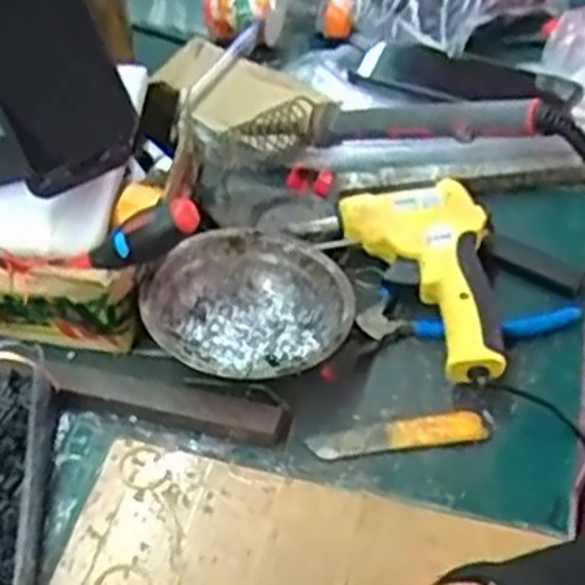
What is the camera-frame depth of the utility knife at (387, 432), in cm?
52.4
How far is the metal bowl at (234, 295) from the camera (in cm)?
56.4
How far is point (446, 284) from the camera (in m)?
0.55
